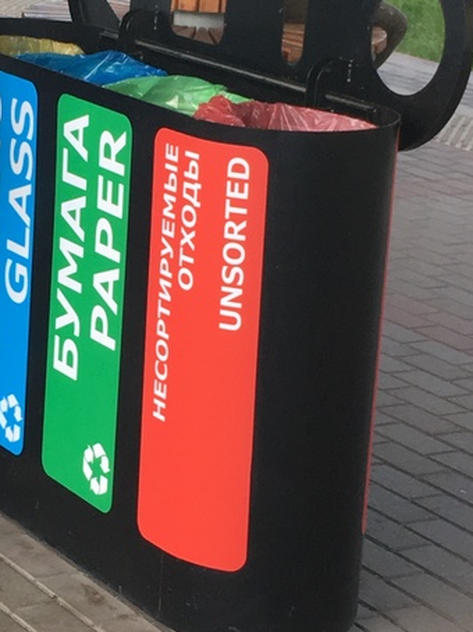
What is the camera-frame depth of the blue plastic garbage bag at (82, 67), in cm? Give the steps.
Edge pixels: (17, 55), (165, 75)
Physical span parallel to the image plane ≈ 36.3 cm
Apparent span = √((165 − 17)² + (75 − 55)²) = 149 px
Focal length ≈ 1760 px
Depth = focal length × physical span ÷ apparent span = 1760 × 36.3 ÷ 149 = 428.8 cm
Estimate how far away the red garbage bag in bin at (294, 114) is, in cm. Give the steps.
Edge pixels: (197, 107), (373, 127)
Physical span parallel to the image plane ≈ 38.3 cm
Apparent span = √((373 − 197)² + (127 − 107)²) = 177 px
Depth = focal length × physical span ÷ apparent span = 1760 × 38.3 ÷ 177 = 380.8 cm
